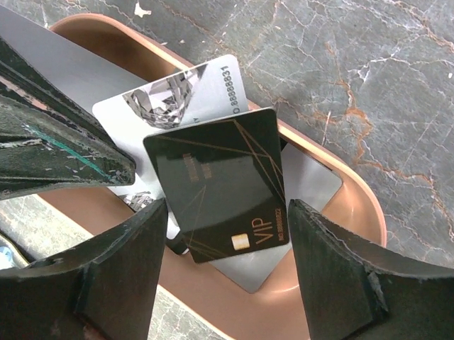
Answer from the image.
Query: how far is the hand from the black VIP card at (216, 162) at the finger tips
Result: Approx. 3.4 cm.
